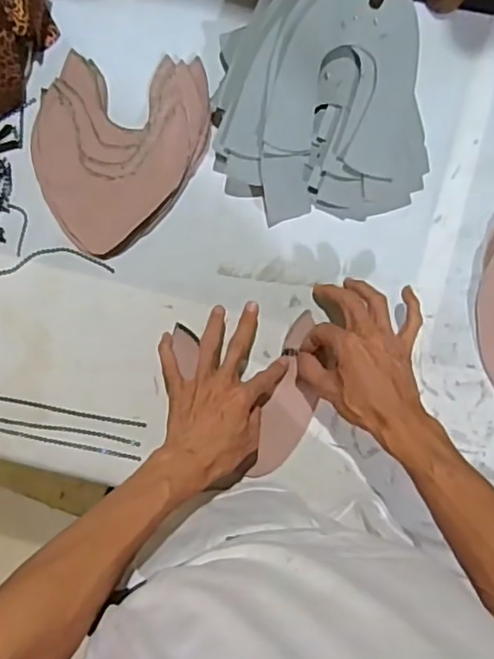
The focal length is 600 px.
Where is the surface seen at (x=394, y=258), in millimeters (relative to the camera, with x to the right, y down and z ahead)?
(150, -73, 664)

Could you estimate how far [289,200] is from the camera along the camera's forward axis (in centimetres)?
65.1

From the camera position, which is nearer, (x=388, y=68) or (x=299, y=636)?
(x=299, y=636)

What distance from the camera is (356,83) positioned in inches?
23.98

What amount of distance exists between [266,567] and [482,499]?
185 millimetres

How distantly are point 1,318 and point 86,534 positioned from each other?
319 mm

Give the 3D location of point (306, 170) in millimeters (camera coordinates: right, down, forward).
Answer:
(57, -164, 644)

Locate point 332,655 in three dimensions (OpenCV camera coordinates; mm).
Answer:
(40, 160, 291)

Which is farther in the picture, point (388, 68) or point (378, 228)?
point (378, 228)

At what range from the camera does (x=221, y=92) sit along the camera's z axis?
635 mm

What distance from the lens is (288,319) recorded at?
0.652 m

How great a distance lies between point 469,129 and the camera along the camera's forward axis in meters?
0.674

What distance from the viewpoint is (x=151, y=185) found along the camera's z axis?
25.37 inches

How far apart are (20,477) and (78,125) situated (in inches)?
39.71

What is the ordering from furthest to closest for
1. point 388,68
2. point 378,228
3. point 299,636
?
point 378,228 > point 388,68 > point 299,636

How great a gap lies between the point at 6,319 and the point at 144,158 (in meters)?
0.234

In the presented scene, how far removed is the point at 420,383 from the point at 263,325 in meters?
0.176

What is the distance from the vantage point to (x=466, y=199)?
671 mm

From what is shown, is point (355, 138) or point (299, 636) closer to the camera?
point (299, 636)

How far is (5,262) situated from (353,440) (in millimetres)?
430

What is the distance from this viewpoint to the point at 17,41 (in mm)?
620

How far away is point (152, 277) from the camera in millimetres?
651

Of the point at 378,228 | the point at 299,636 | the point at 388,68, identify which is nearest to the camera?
the point at 299,636
